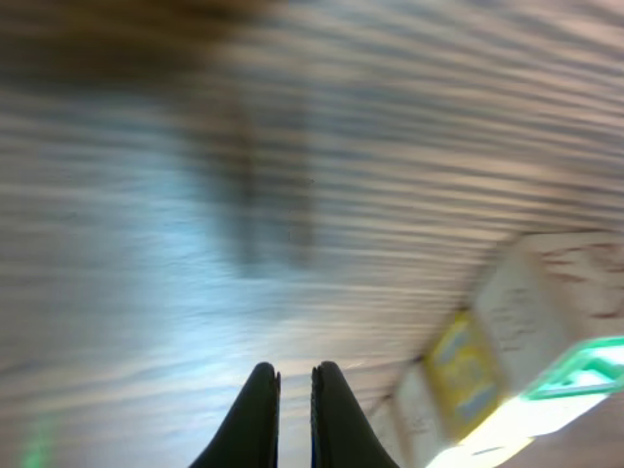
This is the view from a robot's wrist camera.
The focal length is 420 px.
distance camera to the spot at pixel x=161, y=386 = 0.133 meters
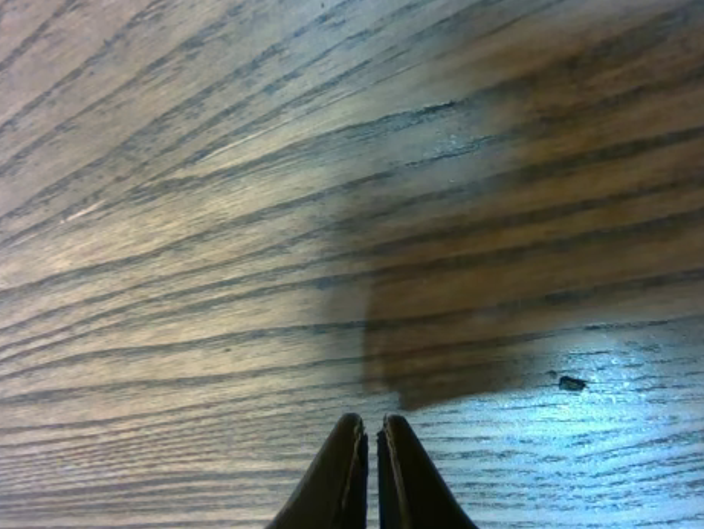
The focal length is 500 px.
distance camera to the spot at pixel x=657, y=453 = 0.090 meters
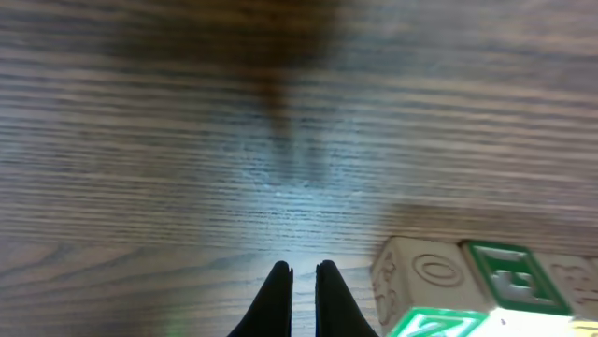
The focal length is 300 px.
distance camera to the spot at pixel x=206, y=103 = 0.088 meters
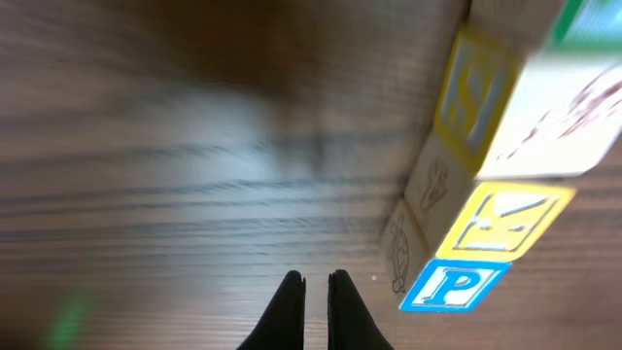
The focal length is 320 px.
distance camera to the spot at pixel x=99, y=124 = 0.096 meters
